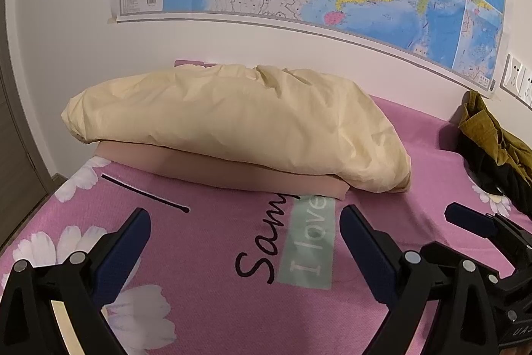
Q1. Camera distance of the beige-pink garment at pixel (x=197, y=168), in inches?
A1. 9.4

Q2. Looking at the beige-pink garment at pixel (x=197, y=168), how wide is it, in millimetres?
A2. 30

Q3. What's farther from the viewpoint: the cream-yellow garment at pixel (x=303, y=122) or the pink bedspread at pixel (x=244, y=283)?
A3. cream-yellow garment

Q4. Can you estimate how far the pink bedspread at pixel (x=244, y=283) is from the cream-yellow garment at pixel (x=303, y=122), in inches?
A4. 6.3

